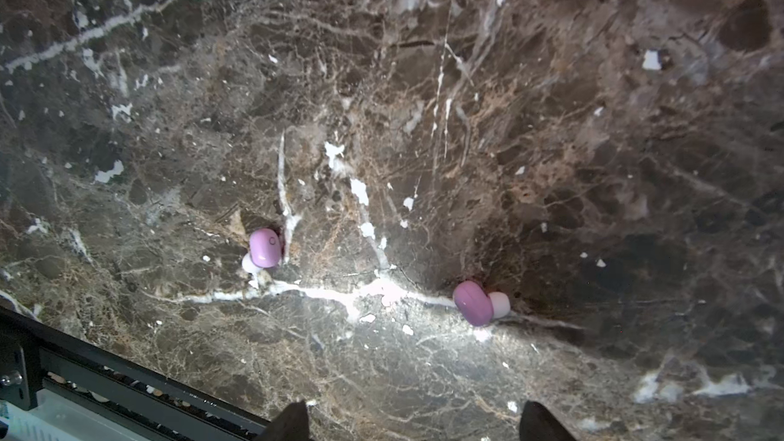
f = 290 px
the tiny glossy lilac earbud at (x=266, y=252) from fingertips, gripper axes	3.2 inches to the left, 0.5 inches up, 3.5 inches forward
